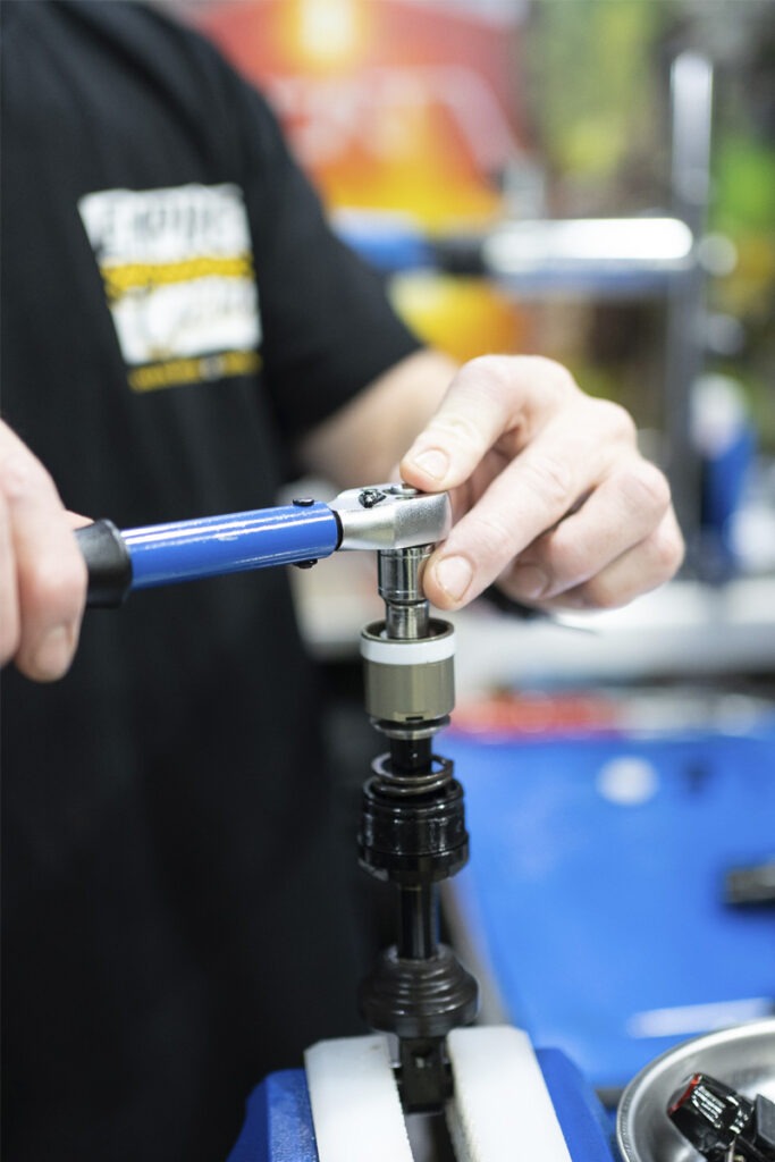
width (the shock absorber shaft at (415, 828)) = 39 mm.
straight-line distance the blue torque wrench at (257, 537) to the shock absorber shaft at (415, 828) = 137 mm.
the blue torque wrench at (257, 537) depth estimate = 701 mm.
